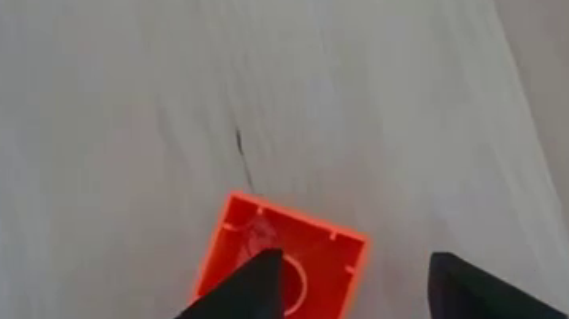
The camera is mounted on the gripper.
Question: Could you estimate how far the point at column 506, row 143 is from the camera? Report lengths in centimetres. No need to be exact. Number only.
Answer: 13

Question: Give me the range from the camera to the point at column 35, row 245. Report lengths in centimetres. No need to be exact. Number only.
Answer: 13

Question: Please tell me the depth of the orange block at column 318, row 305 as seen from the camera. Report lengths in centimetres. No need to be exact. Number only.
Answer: 12

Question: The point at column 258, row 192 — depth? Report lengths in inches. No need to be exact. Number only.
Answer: 5

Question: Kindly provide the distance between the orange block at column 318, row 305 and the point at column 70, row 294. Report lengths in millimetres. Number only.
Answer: 62

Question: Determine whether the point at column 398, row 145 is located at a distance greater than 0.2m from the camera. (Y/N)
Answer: N.

